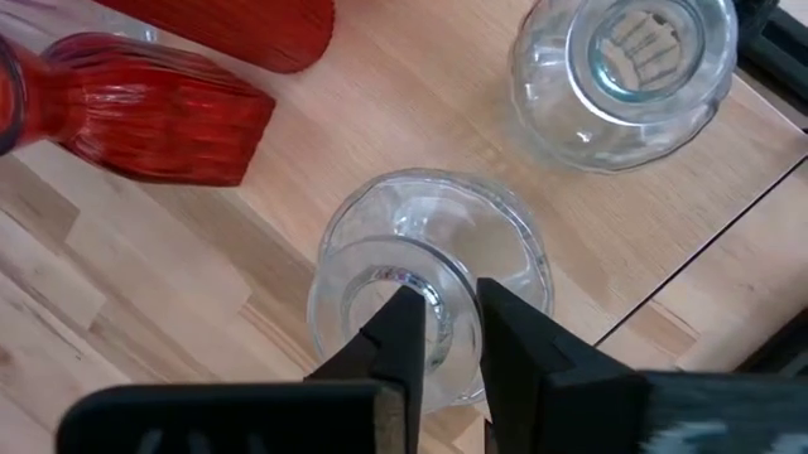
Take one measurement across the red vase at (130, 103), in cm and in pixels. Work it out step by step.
True size ≈ 5.1 cm
Opposite edges: (118, 173), (142, 43)
Apparent size = sqrt((142 - 118)^2 + (173 - 43)^2) = 132 px
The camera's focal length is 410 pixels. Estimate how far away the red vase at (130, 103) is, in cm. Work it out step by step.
Depth = focal length * true size / apparent size = 410 * 5.1 / 132 = 15.8 cm
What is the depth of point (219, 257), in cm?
28.1
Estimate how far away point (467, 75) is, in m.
0.192
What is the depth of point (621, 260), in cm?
19.3
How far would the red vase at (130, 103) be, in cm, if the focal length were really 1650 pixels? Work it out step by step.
Depth = focal length * true size / apparent size = 1650 * 5.1 / 132 = 63.8 cm
